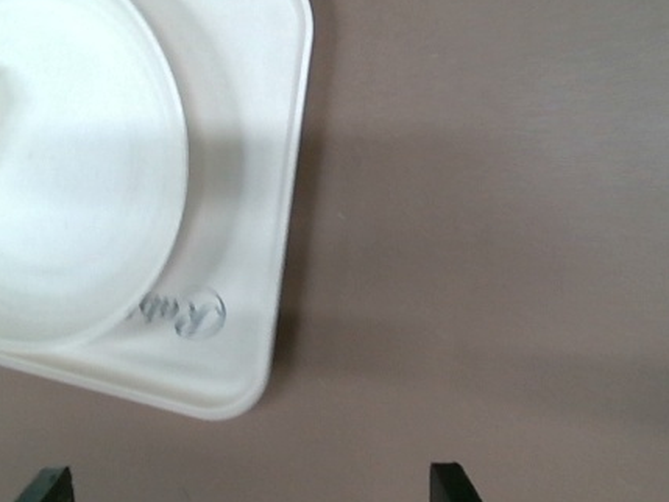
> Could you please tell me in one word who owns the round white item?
Unknown
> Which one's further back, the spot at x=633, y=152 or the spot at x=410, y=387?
That would be the spot at x=410, y=387.
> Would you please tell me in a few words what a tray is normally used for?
Carrying or holding items
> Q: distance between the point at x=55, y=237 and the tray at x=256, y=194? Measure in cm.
Looks like 11.7 centimetres.
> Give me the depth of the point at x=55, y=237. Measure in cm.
Its depth is about 31.1 centimetres.
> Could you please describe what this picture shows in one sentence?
A round white dish-like item rests on a white tray with rounded corners and some dark lettering, on a plain brownish surface, with dark gripper tips at the bottom edge.
